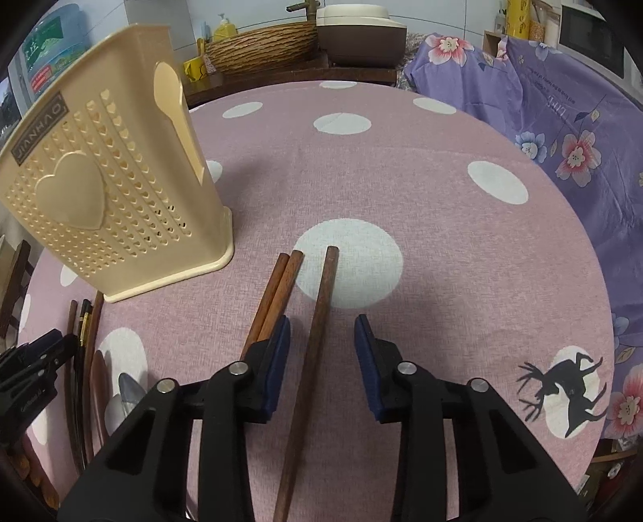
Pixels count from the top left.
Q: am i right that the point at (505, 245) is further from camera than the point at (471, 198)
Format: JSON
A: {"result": false}
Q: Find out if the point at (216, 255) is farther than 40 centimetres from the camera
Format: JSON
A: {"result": false}
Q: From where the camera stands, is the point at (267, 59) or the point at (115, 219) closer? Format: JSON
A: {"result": "point at (115, 219)"}
